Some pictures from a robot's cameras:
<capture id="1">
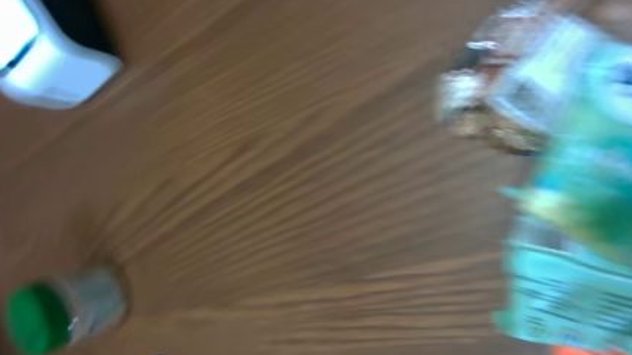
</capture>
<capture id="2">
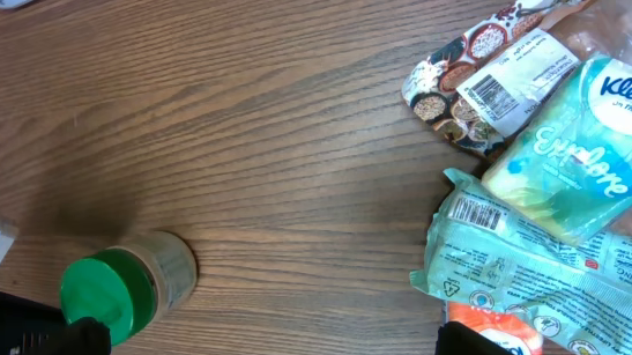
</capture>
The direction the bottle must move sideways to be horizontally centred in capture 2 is right.
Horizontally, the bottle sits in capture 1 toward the left.
